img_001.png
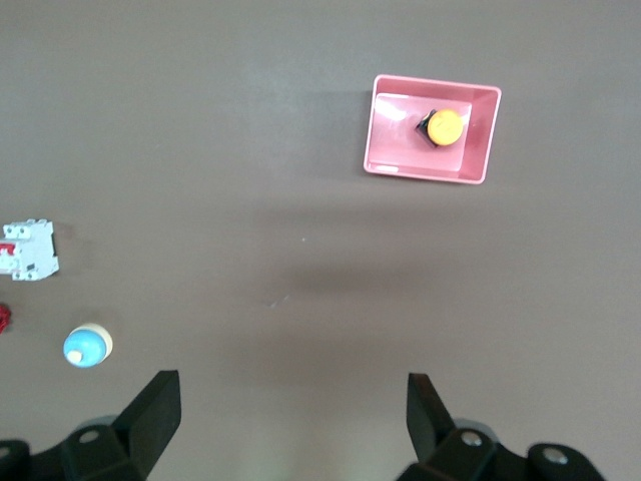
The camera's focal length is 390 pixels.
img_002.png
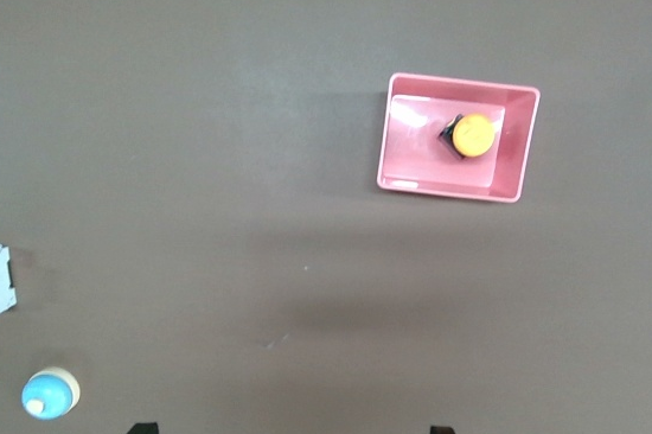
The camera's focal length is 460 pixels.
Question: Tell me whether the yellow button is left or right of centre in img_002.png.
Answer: Right

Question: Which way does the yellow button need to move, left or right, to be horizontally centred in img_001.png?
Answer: Left

